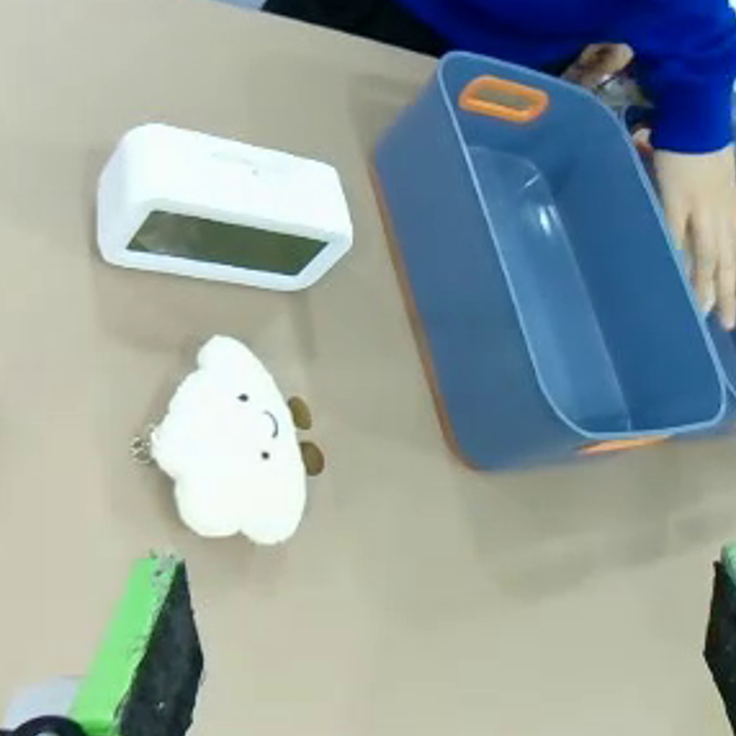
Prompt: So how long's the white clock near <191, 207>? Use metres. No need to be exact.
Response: roughly 0.14 metres

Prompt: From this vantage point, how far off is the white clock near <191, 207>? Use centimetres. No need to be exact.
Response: roughly 46 centimetres

